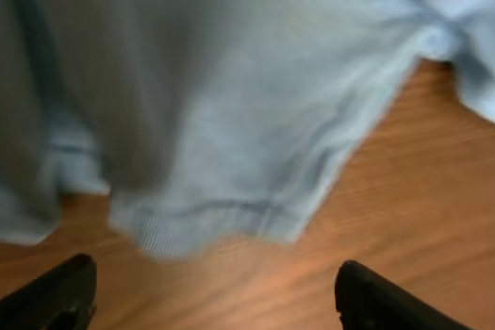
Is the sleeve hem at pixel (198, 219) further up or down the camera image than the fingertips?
up
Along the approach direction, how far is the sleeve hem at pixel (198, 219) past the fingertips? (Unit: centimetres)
2.9
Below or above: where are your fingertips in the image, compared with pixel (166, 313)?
above
